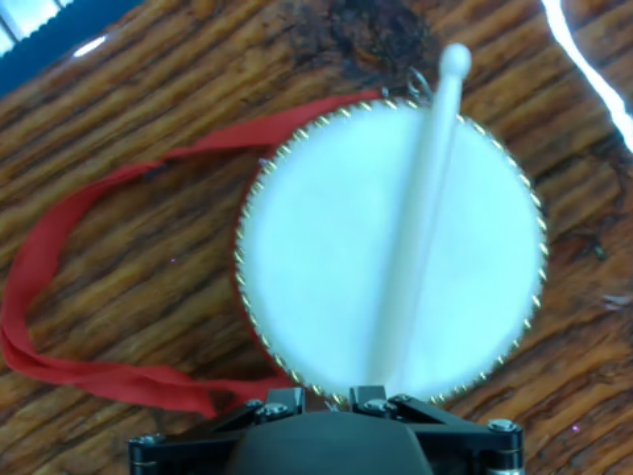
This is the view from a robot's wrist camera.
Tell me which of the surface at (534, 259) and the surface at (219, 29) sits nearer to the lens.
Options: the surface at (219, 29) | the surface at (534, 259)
the surface at (534, 259)

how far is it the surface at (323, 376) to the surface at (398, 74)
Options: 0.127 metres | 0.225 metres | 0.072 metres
0.225 metres

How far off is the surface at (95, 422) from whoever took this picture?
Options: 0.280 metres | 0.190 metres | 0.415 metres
0.415 metres

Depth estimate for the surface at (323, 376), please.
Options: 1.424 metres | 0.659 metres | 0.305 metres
0.305 metres

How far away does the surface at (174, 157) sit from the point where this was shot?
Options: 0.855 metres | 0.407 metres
0.407 metres

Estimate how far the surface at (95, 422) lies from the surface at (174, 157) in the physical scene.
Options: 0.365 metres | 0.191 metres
0.191 metres

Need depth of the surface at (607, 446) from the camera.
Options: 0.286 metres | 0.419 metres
0.419 metres

